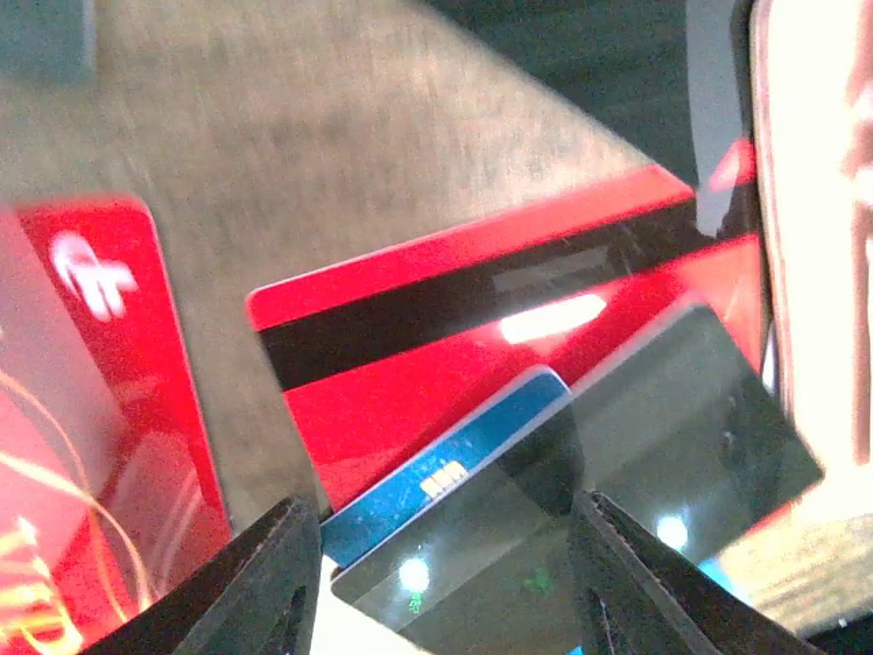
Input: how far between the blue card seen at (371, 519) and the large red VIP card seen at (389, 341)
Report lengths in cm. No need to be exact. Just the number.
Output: 3
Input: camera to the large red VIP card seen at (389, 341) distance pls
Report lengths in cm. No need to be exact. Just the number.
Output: 9
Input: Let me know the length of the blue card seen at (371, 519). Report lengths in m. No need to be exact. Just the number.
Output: 0.05
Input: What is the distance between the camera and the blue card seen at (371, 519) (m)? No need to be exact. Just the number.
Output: 0.10
